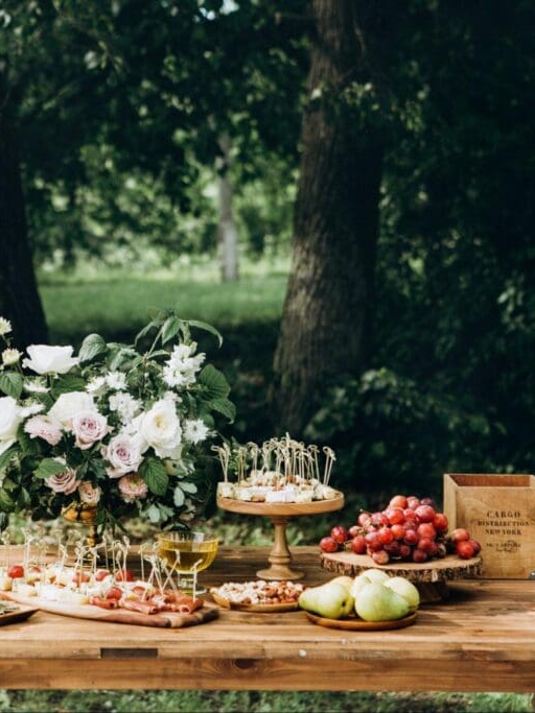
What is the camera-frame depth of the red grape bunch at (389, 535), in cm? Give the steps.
Edges: (320, 550), (477, 542)
True size across the view ≈ 33.4 cm
Apparent size = sqrt((477 - 320)^2 + (550 - 542)^2) = 157 px
Focal length ≈ 1250 px
Distance = focal length * true size / apparent size = 1250 * 33.4 / 157 = 265.9 cm
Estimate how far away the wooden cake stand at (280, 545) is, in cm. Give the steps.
Edges: (216, 502), (344, 502)
True size across the view ≈ 28.5 cm
Apparent size = 344 - 216 = 128 px
Distance = focal length * true size / apparent size = 1250 * 28.5 / 128 = 278.3 cm
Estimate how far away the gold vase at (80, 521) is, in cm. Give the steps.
Edges: (65, 507), (97, 541)
True size across the view ≈ 10.4 cm
Apparent size = sqrt((97 - 65)^2 + (541 - 507)^2) = 47 px
Distance = focal length * true size / apparent size = 1250 * 10.4 / 47 = 276.6 cm
